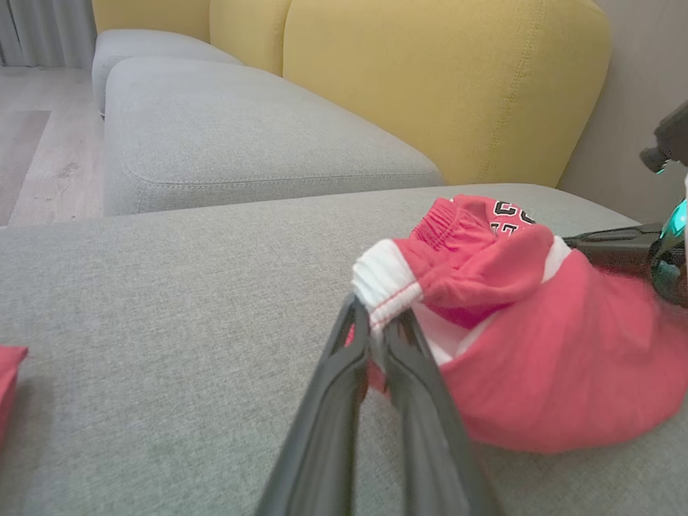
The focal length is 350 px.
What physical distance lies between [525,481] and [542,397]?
0.215 ft

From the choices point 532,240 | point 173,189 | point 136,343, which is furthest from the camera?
point 173,189

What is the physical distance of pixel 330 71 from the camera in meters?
1.115

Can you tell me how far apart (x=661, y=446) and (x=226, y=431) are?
8.29 inches

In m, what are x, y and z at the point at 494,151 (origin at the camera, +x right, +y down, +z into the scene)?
(0.294, -0.208, 0.666)

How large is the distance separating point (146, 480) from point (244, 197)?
1.352 ft

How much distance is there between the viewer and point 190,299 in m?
0.203

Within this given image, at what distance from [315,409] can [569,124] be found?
0.852 m

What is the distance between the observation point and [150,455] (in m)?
0.129

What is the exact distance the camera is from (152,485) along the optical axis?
0.121 m

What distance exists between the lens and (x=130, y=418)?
0.461 ft

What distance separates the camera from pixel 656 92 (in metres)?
0.636

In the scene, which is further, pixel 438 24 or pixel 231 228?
pixel 438 24

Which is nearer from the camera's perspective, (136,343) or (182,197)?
(136,343)

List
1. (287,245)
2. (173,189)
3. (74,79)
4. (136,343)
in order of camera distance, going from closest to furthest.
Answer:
(136,343) → (287,245) → (173,189) → (74,79)

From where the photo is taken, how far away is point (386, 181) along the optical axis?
23.72 inches

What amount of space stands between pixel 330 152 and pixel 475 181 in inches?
12.25

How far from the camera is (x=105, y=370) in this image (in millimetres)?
158

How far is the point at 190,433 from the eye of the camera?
138 mm

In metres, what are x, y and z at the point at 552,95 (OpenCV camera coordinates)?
(0.394, -0.308, 0.632)

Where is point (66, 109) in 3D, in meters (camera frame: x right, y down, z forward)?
(-1.365, -0.733, 1.817)

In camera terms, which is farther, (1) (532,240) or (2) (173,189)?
(2) (173,189)

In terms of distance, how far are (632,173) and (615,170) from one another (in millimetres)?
35
